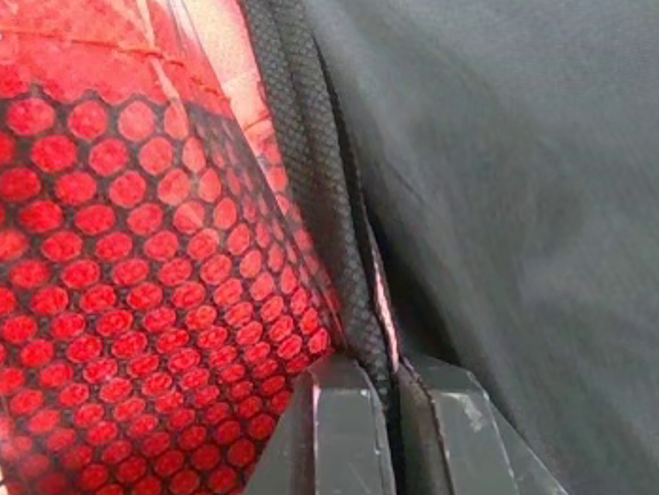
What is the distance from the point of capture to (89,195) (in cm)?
8.4

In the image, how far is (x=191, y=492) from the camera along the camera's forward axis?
0.332 ft

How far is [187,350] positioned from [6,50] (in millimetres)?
41

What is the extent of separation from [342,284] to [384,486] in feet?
0.11

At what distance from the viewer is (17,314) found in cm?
8.7

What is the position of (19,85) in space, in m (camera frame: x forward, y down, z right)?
(0.080, -0.017, -0.033)

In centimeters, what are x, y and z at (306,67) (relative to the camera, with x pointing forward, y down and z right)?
(10.1, -2.4, -0.3)

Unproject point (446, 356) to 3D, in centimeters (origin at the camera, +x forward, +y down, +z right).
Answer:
(10.5, 1.6, 1.7)

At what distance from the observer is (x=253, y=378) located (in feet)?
0.33

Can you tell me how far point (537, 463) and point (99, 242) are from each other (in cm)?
5.4

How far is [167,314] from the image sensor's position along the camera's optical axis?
0.09m

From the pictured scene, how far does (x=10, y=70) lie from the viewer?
79 millimetres

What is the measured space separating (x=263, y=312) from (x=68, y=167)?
0.03 m

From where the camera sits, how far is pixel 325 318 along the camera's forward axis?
0.10 m

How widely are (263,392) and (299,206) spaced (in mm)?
26

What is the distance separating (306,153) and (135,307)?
3.0 centimetres

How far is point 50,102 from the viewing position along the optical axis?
0.08 metres

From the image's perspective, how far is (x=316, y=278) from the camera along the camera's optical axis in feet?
0.32
